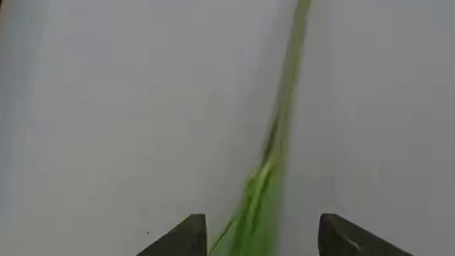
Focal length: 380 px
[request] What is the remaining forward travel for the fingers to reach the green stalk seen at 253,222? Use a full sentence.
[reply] The remaining forward travel before the fingers are even with the green stalk seen at 253,222 is 39 millimeters.
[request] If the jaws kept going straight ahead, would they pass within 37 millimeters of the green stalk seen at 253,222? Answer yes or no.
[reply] Yes.
